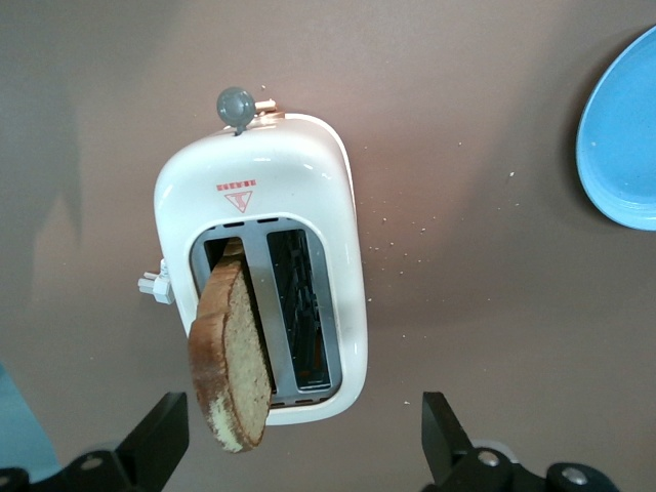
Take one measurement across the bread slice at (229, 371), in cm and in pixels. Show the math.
Real size ≈ 10.6 cm
Opposite edges: (211, 275), (244, 450)
Size in pixels = √((244 - 211)² + (450 - 275)²) = 178 px
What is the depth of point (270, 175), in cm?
23.5
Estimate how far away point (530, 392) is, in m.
0.501
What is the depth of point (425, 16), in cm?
34.8
